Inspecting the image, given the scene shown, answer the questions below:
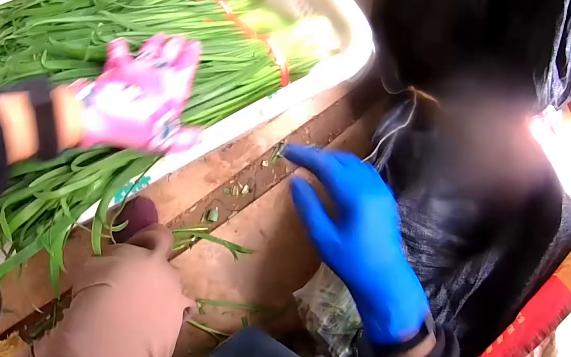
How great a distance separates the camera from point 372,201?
0.248 metres

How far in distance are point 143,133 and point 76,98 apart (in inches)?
2.34

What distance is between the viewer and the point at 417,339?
0.231 metres

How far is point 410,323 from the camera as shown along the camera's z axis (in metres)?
0.232

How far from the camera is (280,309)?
68.3 cm

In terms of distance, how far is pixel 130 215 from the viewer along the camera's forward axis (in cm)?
56.2

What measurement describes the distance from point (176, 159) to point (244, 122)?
82mm

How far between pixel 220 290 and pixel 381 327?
489 millimetres

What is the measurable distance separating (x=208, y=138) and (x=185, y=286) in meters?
0.434

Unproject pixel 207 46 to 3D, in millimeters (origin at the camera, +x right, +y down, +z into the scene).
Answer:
(-83, -151, 338)

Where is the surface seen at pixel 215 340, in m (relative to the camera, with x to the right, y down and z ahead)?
(-0.133, 0.354, 0.629)

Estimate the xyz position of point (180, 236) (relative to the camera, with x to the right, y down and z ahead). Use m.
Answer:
(-0.220, 0.126, 0.656)

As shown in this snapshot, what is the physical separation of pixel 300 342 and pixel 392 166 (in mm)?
424

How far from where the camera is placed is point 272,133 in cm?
71.6

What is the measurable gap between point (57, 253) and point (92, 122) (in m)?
0.157

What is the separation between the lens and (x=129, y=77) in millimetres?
220

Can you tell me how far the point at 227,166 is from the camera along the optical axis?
0.681 m

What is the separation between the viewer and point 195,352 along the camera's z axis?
619 mm
